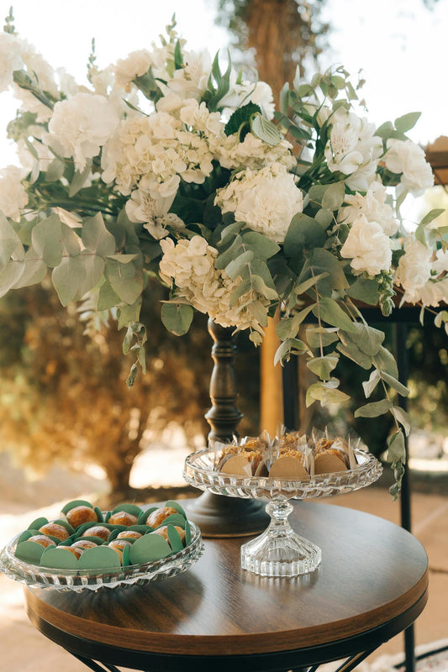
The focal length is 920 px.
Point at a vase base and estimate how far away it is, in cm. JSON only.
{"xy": [227, 516], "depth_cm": 151.4}
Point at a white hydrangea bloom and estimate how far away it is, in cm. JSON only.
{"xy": [156, 154], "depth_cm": 127.0}
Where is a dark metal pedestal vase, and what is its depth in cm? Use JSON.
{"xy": [224, 431], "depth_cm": 154.7}
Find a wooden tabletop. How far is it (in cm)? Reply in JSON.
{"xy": [253, 602], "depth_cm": 123.0}
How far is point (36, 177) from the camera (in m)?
1.313
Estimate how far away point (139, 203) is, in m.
1.304
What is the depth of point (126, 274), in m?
1.270
